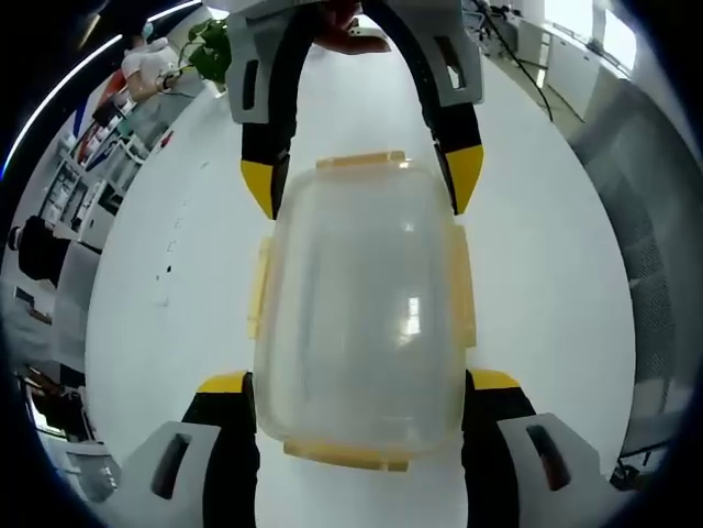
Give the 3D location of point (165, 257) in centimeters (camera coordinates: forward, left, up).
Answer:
(27.9, 30.7, 1.1)

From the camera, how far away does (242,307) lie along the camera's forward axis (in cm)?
21.3

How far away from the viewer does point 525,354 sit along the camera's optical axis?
14.1 cm

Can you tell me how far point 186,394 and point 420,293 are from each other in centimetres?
28.3

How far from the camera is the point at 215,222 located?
27.0 centimetres

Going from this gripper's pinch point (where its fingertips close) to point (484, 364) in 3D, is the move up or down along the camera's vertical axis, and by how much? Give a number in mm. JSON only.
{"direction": "down", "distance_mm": 26}

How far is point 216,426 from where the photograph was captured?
55 mm

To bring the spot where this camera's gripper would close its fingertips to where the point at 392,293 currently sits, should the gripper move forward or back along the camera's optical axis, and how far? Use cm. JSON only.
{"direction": "forward", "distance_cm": 2.4}

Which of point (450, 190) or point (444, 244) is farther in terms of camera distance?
point (444, 244)

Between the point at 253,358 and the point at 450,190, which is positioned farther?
the point at 253,358

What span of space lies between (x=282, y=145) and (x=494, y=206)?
0.193 metres

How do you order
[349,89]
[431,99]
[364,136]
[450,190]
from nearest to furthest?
[431,99], [450,190], [364,136], [349,89]

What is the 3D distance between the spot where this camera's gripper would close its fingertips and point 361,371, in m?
0.016

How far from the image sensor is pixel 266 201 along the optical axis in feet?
0.444

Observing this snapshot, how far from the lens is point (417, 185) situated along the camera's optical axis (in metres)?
0.180

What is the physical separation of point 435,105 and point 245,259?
22.7 centimetres

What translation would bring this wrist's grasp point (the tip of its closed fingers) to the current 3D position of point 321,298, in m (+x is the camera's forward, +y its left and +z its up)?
(0.033, 0.022, 0.027)

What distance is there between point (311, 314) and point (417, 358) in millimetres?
76

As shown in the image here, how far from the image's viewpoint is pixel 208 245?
0.257 meters

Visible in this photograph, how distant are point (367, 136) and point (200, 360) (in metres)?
0.334

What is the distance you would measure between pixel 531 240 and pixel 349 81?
410mm

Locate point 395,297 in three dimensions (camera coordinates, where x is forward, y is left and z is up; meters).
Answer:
(0.147, -0.025, -0.021)

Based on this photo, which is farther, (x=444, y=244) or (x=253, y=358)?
(x=253, y=358)

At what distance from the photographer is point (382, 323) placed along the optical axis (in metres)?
0.141

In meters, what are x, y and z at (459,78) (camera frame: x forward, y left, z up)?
(0.072, -0.046, 0.084)

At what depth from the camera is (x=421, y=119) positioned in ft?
0.853

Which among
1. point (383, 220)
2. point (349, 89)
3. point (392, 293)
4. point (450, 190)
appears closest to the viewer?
point (450, 190)
